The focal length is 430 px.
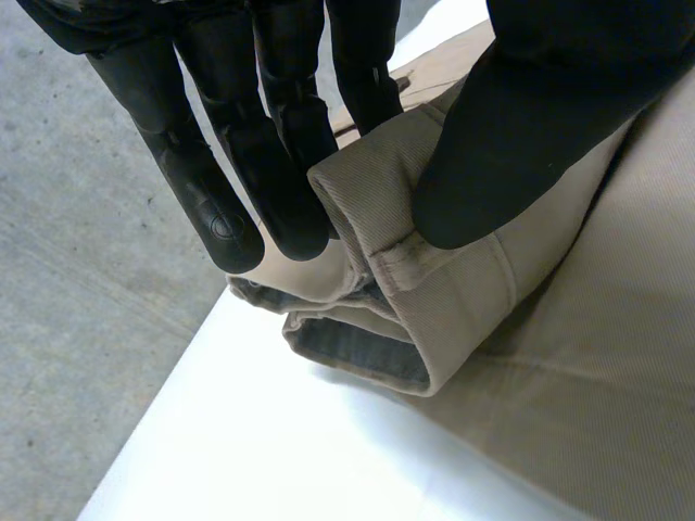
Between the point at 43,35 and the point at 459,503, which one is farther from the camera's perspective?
the point at 43,35

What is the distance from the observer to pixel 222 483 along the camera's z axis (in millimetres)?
350

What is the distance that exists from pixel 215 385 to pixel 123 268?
0.821 feet

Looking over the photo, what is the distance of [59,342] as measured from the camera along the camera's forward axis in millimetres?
555

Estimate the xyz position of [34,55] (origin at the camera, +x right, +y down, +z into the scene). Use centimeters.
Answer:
(-42.7, -28.3, 57.5)

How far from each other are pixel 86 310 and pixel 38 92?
30.3 cm

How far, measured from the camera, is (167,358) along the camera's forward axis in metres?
0.624

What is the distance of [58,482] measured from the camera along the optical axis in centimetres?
53.8

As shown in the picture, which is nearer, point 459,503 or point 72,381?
point 459,503

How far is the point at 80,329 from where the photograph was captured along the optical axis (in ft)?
1.867

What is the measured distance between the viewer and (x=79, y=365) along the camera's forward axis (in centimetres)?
56.4

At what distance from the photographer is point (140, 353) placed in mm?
606

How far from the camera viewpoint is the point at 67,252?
22.48 inches

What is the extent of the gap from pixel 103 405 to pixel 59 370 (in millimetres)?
73

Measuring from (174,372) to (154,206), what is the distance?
9.75 inches

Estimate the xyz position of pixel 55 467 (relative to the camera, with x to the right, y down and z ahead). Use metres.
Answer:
(-0.373, 0.259, 0.538)
